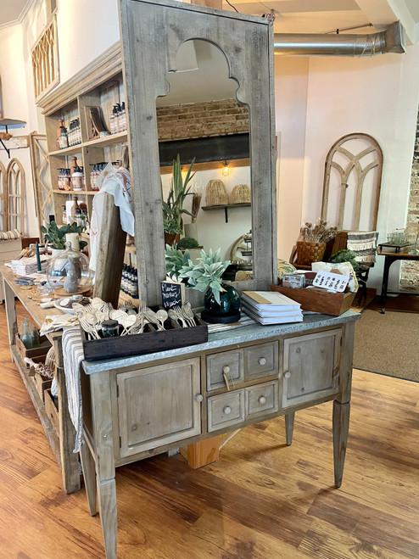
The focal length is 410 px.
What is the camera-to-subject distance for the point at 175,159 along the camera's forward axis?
71.6 inches

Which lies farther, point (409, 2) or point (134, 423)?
point (409, 2)

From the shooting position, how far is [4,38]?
17.6 ft

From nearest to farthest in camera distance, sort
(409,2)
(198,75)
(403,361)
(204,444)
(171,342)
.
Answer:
(171,342)
(198,75)
(204,444)
(403,361)
(409,2)

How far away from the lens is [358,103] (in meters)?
5.63

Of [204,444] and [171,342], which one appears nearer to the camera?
[171,342]

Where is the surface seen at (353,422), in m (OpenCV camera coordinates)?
(0.92, 0.92, 2.62)

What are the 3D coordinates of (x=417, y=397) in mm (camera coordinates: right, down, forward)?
(1497, 847, 2947)

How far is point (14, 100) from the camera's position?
550 centimetres

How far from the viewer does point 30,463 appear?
224 centimetres

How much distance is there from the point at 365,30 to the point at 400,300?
12.1 ft

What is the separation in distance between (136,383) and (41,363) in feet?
4.96

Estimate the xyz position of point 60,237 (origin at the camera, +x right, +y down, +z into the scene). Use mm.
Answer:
(-1081, -308, 2977)

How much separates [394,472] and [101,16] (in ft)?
10.1

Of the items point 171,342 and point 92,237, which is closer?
point 171,342

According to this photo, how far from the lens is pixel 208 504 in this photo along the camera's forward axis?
1939 millimetres

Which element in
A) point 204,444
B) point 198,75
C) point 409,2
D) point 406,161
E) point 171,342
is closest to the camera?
point 171,342

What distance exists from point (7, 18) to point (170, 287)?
525 cm

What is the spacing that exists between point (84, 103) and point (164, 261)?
1.88 m

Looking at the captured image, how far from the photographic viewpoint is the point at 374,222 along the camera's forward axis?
5.70 m

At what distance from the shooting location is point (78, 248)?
2.81 metres

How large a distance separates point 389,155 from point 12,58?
16.9 ft

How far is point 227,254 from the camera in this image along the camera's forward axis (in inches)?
77.4
